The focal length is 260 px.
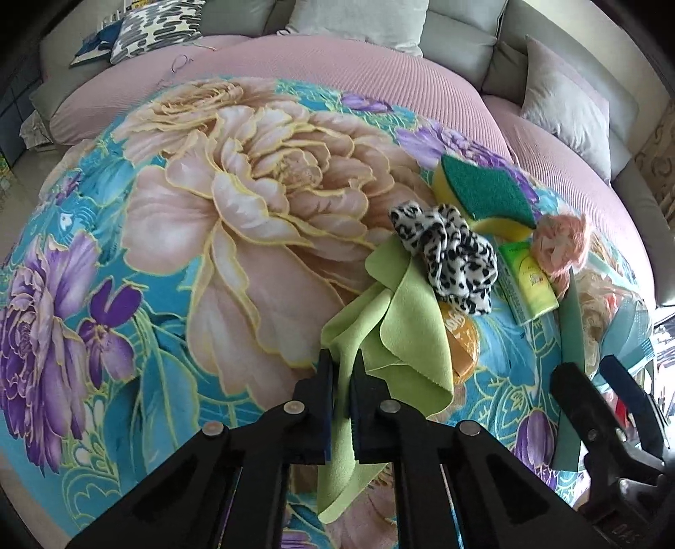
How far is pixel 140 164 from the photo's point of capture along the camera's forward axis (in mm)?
168

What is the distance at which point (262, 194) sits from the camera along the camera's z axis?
0.177 m

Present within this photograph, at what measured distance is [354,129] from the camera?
23.1 cm

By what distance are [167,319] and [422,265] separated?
0.151 metres

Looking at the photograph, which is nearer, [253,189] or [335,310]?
[335,310]

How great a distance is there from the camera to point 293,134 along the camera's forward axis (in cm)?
21.2

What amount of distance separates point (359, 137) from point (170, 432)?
0.937 ft

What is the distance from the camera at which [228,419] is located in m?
0.119

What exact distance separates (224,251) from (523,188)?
1.130 ft

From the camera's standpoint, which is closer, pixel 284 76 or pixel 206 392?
pixel 206 392

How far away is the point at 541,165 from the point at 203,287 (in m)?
0.574

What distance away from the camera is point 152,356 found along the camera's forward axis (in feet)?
0.403

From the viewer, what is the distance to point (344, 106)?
0.825ft

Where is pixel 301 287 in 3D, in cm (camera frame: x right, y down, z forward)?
(-2.1, -0.2, 15.7)

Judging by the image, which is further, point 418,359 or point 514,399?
point 514,399

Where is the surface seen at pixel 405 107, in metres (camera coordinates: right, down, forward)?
(0.099, -0.266, 0.297)

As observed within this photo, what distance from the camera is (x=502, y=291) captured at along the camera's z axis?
178 mm
